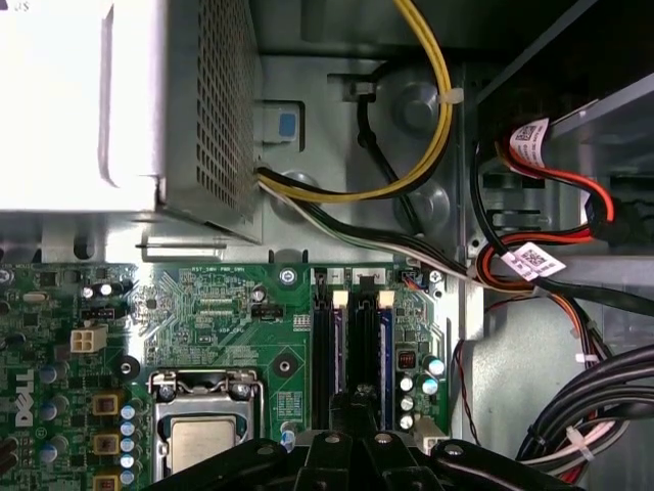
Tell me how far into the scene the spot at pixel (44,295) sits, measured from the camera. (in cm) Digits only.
18.9
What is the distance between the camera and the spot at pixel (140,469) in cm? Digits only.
18.8
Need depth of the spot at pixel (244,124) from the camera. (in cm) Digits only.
14.2
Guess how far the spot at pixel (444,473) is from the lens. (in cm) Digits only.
9.5
